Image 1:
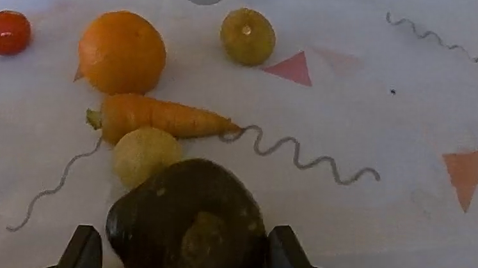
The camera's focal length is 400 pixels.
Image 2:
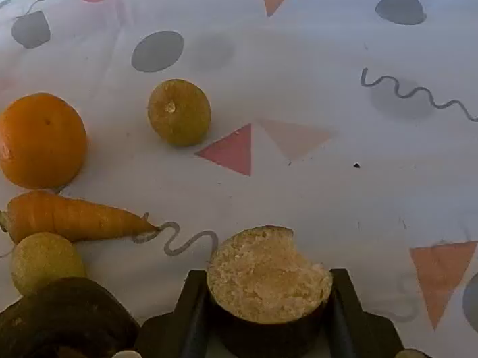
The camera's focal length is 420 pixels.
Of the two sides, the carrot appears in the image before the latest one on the left.
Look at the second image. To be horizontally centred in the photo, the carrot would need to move right.
